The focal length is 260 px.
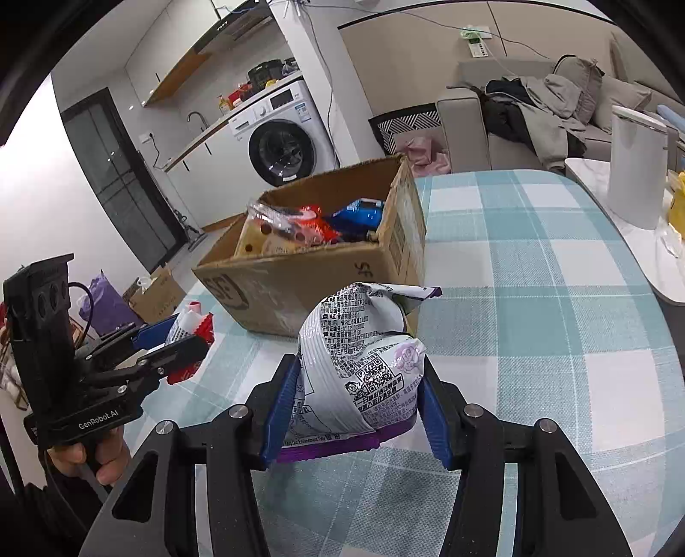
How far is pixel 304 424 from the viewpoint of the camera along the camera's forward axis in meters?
0.102

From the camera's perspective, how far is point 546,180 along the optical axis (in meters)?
0.342

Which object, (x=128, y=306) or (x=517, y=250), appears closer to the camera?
(x=517, y=250)

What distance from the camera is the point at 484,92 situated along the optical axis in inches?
40.53

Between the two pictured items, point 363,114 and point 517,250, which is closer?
point 517,250

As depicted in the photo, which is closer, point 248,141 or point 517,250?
point 517,250

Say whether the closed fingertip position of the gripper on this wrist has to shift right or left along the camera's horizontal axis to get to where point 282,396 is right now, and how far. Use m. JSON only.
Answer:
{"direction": "left", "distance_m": 0.027}

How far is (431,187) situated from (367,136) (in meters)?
1.811

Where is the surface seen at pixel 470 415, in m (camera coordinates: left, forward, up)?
(-0.037, 0.072, -0.038)

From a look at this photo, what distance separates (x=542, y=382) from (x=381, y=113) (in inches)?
104.09

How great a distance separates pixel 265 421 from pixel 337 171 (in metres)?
0.290

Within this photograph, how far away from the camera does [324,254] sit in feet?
0.549

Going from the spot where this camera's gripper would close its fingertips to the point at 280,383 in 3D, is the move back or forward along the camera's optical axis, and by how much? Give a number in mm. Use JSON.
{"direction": "back", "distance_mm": 39}

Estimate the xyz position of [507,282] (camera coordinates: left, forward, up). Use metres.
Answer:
(-0.155, 0.235, 0.014)

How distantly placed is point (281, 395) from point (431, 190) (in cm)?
44.4

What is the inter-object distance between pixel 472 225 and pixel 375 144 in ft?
6.961

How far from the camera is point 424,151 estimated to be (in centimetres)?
195.8

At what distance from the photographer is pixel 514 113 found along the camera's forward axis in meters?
0.835

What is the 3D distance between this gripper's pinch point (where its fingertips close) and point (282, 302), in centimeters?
12.2

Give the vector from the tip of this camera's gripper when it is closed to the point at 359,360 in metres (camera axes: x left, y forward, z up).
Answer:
(-0.001, -0.026, 0.011)

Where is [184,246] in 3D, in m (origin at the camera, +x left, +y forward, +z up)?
(2.115, 2.730, 0.619)

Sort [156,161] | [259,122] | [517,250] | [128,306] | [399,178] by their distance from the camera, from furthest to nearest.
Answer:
[156,161] > [259,122] > [128,306] > [517,250] > [399,178]

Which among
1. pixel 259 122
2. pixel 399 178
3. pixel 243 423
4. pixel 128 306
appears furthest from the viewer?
pixel 259 122

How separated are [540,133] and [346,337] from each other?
1.329 meters

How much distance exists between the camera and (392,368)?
0.100m

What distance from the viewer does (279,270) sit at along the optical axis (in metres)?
0.194

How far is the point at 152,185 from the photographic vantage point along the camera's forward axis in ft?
7.213
